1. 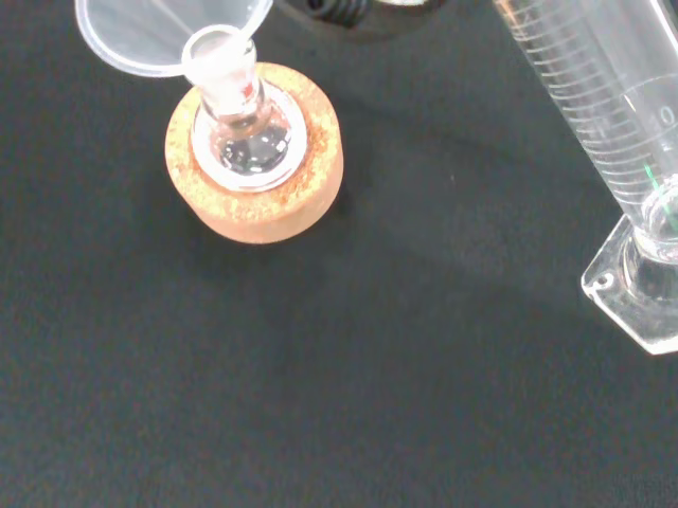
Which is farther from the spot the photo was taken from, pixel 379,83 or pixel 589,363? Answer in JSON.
{"answer": "pixel 379,83"}

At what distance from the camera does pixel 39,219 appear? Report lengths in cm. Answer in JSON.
{"answer_cm": 32.1}

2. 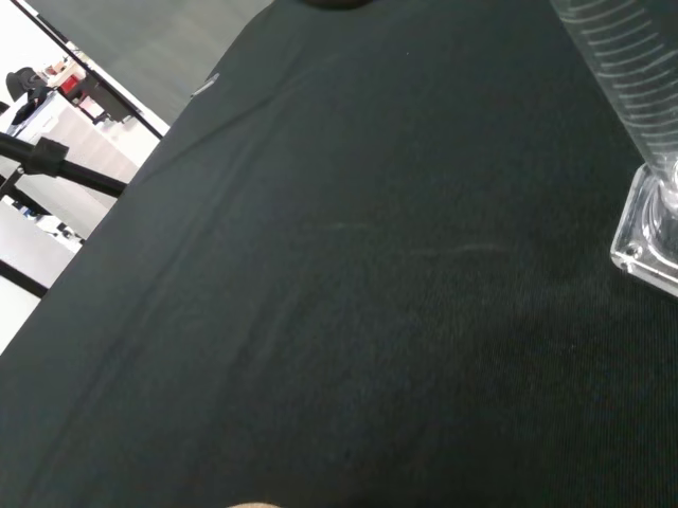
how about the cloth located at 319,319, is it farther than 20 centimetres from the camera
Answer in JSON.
{"answer": true}

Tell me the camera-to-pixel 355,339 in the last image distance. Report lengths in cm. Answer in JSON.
{"answer_cm": 23.7}

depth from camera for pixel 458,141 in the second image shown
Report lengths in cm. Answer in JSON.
{"answer_cm": 28.4}

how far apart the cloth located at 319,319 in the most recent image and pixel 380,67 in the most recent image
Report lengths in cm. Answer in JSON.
{"answer_cm": 21.3}

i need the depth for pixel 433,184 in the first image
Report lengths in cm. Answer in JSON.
{"answer_cm": 31.3}

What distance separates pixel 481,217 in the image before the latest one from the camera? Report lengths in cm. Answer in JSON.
{"answer_cm": 30.7}

